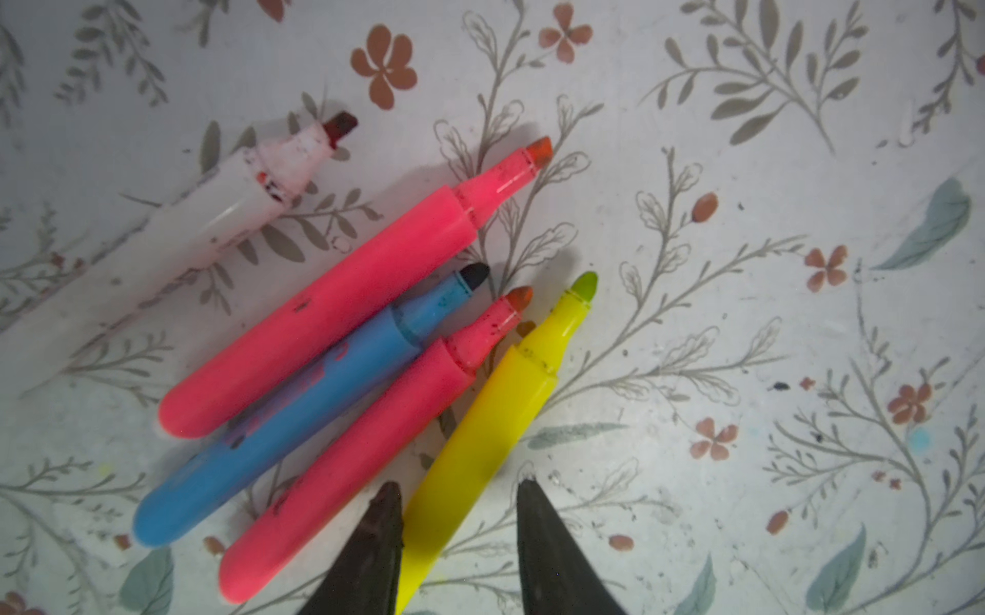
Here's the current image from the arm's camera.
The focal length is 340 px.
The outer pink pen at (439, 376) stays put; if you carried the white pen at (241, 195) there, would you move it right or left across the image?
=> Right
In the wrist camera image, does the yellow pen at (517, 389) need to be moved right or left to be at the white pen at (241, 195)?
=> Left
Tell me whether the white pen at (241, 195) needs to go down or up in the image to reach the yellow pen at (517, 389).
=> Down
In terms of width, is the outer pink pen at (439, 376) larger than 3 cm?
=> No
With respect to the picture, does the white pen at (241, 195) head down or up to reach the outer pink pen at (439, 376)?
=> Down
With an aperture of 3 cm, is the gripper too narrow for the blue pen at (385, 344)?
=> No
